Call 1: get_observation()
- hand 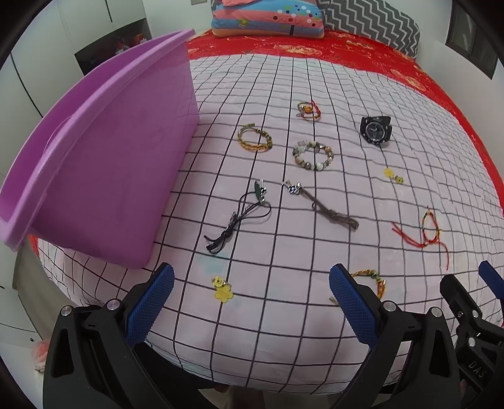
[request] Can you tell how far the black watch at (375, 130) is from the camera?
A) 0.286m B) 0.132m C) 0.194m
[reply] A
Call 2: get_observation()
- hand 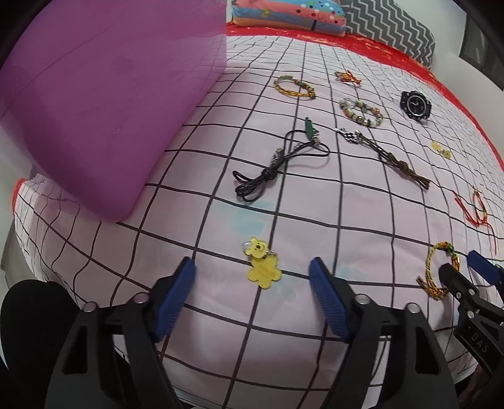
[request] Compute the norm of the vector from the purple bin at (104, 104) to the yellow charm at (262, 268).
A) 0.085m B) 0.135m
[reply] B
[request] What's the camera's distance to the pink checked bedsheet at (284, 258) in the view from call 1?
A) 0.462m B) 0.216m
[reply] B
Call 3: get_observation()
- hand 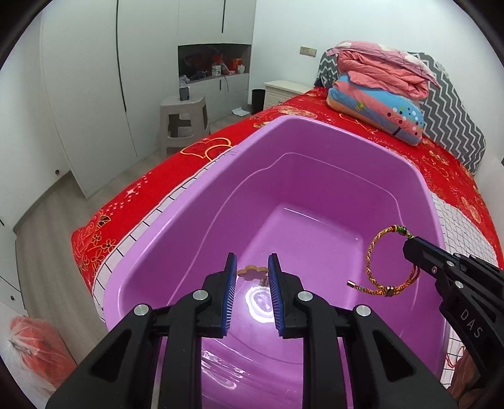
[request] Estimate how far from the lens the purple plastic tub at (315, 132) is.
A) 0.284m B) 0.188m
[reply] A
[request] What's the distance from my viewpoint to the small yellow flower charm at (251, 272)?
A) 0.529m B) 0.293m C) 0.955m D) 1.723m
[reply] B
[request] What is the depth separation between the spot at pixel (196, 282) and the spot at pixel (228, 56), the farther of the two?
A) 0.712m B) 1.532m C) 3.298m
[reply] B
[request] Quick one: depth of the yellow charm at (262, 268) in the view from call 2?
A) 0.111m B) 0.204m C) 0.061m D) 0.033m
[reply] A
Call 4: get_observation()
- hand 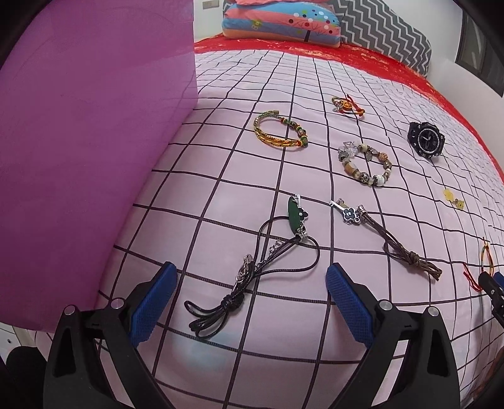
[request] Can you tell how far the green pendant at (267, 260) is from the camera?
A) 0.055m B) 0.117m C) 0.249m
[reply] B
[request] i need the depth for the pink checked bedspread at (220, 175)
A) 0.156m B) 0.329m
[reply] A
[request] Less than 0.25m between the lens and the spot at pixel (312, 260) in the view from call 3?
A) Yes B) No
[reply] B
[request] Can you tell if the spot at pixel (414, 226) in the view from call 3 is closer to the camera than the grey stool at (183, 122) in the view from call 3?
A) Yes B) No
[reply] A
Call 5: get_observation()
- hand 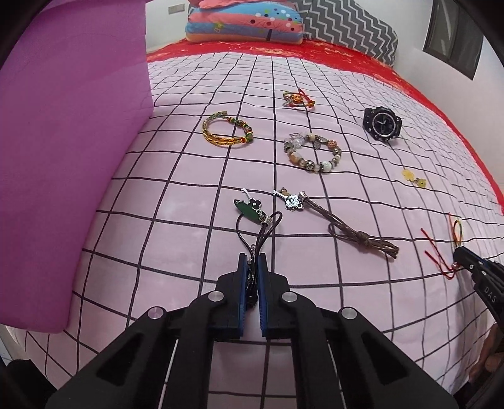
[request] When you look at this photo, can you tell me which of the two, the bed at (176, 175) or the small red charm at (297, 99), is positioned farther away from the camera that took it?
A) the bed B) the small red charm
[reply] B
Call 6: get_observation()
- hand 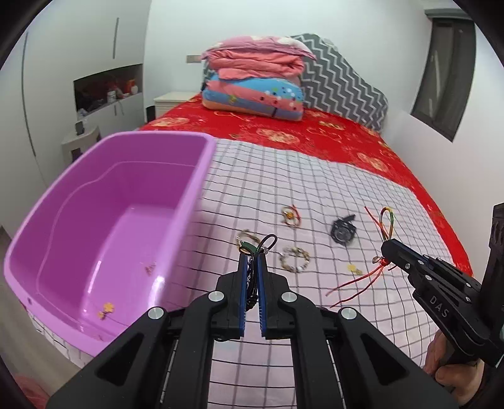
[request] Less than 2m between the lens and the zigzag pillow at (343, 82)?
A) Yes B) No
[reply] A
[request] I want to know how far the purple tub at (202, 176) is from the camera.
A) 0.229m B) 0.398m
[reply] A
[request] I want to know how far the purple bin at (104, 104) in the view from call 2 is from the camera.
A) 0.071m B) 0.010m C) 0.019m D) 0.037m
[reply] A
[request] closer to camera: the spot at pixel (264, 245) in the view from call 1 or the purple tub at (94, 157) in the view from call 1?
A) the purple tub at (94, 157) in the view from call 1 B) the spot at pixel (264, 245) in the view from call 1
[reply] A
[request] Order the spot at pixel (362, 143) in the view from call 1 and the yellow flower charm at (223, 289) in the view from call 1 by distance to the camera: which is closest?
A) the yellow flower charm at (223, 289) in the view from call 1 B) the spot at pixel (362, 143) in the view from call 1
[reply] A
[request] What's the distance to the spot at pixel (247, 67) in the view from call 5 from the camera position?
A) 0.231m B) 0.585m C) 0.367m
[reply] C
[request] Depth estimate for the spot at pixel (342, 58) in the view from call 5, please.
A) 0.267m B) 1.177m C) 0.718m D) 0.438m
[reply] C
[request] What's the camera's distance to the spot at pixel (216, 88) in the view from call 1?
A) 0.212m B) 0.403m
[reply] B
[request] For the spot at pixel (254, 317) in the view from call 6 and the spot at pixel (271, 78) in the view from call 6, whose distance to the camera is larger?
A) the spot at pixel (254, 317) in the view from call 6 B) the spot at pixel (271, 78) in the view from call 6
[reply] B
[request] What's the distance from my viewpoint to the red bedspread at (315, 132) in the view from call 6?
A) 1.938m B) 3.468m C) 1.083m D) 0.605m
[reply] C
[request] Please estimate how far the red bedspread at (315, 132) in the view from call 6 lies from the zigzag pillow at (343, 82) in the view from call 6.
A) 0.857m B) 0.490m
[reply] A
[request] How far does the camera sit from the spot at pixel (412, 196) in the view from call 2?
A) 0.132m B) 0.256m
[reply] A
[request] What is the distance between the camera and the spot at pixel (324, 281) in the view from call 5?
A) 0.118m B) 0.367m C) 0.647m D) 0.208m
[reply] A
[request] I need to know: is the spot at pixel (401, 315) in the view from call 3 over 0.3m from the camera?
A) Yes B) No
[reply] B
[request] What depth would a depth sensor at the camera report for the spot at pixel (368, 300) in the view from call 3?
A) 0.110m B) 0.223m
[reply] B
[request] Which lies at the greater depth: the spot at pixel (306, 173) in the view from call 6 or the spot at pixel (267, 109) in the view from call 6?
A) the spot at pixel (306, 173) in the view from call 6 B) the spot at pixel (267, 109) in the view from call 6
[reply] B
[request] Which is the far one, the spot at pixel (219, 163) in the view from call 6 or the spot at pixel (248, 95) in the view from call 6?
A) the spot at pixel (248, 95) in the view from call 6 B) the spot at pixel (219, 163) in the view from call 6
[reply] A
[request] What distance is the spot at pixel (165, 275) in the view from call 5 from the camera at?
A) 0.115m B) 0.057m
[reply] A
